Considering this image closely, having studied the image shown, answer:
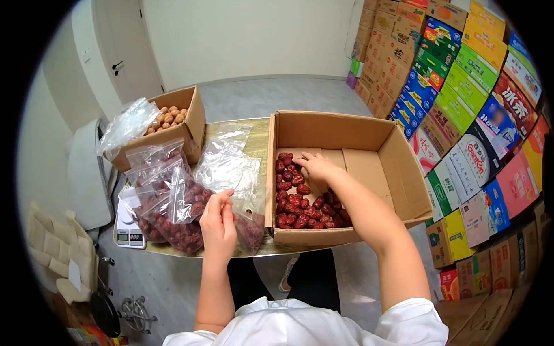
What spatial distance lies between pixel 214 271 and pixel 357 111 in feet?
7.043

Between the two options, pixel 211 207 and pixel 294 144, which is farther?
pixel 294 144

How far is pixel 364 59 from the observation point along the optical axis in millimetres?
1923

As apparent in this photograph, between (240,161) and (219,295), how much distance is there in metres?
0.416

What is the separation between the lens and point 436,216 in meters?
1.030

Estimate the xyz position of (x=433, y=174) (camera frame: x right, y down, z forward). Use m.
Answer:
(1.237, -0.002, 1.111)

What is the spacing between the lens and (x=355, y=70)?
6.866 ft

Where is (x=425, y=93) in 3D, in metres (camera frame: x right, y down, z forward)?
(1.245, -0.725, 1.085)

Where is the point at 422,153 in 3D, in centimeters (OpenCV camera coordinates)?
(122.0, -18.7, 123.1)

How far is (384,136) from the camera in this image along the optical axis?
0.543 meters

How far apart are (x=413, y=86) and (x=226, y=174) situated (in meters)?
1.735

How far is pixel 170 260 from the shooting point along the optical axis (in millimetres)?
978

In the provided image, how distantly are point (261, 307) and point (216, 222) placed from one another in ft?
1.224

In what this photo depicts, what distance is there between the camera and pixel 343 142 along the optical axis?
579 mm

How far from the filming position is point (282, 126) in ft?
1.714

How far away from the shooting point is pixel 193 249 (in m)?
0.397

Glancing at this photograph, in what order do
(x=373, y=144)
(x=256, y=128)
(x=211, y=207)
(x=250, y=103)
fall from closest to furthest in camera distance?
(x=211, y=207), (x=373, y=144), (x=256, y=128), (x=250, y=103)

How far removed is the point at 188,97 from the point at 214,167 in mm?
290

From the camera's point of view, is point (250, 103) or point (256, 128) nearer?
point (256, 128)

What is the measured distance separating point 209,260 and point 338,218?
35.1 centimetres

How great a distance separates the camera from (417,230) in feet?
3.697

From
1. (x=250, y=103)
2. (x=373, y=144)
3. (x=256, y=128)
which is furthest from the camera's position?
(x=250, y=103)
